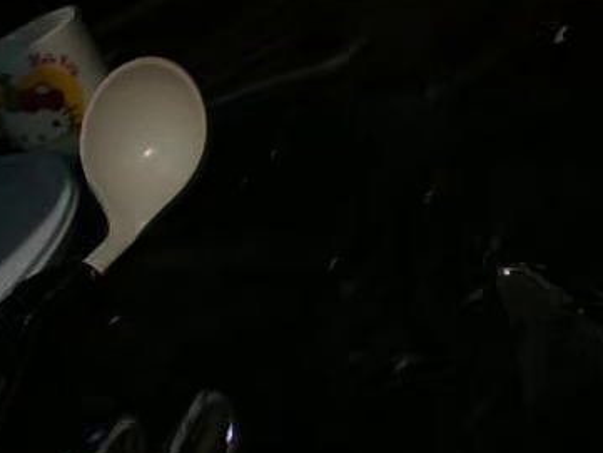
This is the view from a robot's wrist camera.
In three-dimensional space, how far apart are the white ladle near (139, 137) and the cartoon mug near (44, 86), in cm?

About 10.8 centimetres

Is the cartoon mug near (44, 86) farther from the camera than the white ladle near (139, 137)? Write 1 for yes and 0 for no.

1

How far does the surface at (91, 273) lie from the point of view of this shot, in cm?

About 9.9 centimetres

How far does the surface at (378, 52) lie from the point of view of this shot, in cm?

About 39.1 centimetres

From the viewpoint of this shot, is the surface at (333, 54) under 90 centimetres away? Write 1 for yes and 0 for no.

1

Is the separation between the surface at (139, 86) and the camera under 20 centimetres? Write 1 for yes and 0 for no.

0

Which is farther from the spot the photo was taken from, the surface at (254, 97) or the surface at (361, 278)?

The surface at (254, 97)

